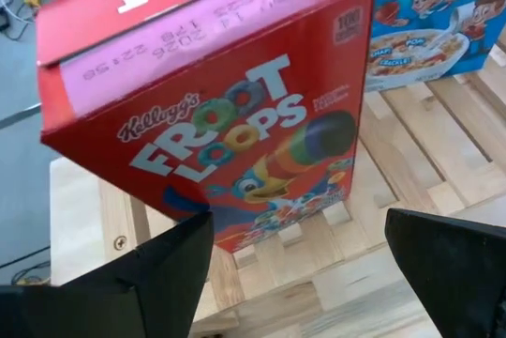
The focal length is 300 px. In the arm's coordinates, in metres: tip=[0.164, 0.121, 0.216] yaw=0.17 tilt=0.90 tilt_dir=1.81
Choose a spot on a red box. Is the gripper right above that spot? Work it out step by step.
Red box: at (202, 90)
Spot straight below the gripper: (300, 262)
Offset right in the picture ≈ -0.019 m
Offset up in the picture ≈ 0.008 m
Picture right, in the arm's axes = (cos(yaw), sin(yaw)) = (cos(0.17), sin(0.17)) = (0.986, 0.169)
Picture up, in the arm's axes = (-sin(yaw), cos(yaw)) = (-0.169, 0.986)
Move = offset right * picture right + offset up * picture up = -0.019 * (0.986, 0.169) + 0.008 * (-0.169, 0.986) = (-0.020, 0.005) m
Target = tip + move = (0.164, 0.121) + (-0.020, 0.005) = (0.144, 0.126) m
Length of the move = sqrt((-0.020)^2 + 0.005^2) = 0.021 m
Lined up (within 0.02 m)? 0.021 >= 0.02, so no
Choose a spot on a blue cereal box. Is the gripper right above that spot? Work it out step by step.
Blue cereal box: at (435, 36)
Spot straight below the gripper: (300, 262)
Offset right in the picture ≈ 0.073 m
Offset up in the picture ≈ 0.097 m
Picture right, in the arm's axes = (cos(yaw), sin(yaw)) = (cos(0.17), sin(0.17)) = (0.986, 0.169)
Picture up, in the arm's axes = (-sin(yaw), cos(yaw)) = (-0.169, 0.986)
Move = offset right * picture right + offset up * picture up = 0.073 * (0.986, 0.169) + 0.097 * (-0.169, 0.986) = (0.056, 0.108) m
Target = tip + move = (0.164, 0.121) + (0.056, 0.108) = (0.220, 0.229) m
Length of the move = sqrt(0.056^2 + 0.108^2) = 0.122 m
Lined up (within 0.02 m)? 0.122 >= 0.02, so no
